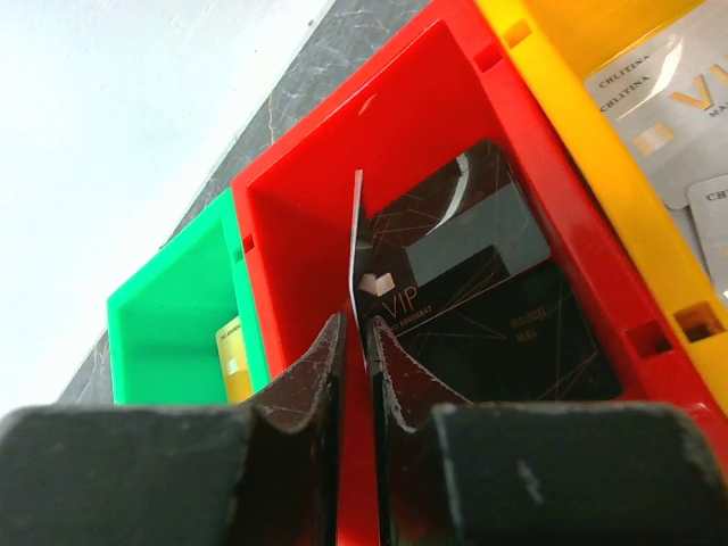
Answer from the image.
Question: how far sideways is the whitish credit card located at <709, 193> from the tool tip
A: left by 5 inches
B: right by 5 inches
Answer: B: right by 5 inches

